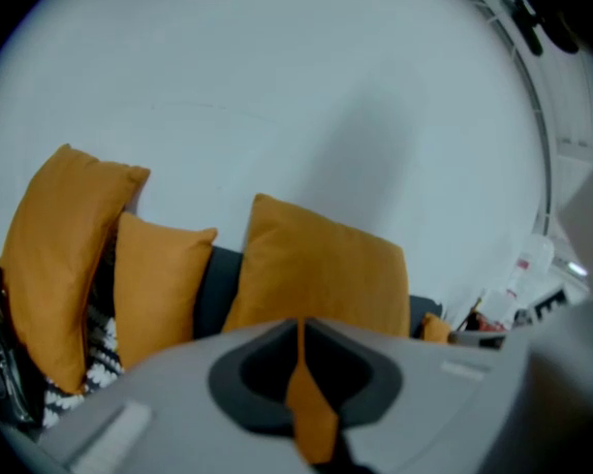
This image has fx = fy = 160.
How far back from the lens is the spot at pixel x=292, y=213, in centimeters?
27.3 cm
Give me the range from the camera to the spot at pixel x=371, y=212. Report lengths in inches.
14.0 in
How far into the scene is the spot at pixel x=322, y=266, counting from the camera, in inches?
9.2 in
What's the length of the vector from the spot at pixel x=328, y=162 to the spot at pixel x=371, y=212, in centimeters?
15.8 cm
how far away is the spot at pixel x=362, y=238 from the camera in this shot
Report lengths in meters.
0.293 m
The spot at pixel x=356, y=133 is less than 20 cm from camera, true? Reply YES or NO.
NO
